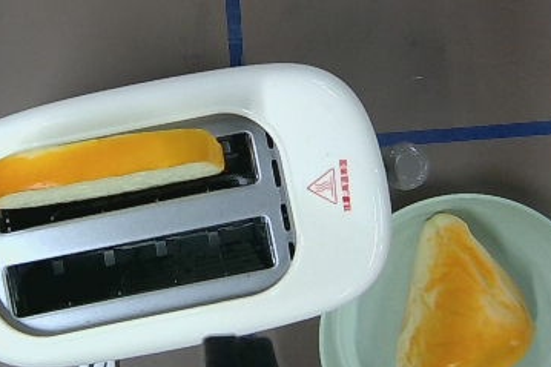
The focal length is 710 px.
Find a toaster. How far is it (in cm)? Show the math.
Pixel: (258, 246)
Edge pixels: (136, 85), (188, 344)
Size in pixels = sqrt((188 - 136)^2 + (344 - 85)^2) = 264 px
True size: about 12.8 cm
Distance from the camera = focal length * true size / size in pixels = 710 * 12.8 / 264 = 34.4 cm
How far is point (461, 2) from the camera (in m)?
0.501
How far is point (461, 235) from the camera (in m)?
0.480
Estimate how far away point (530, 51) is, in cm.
50.3
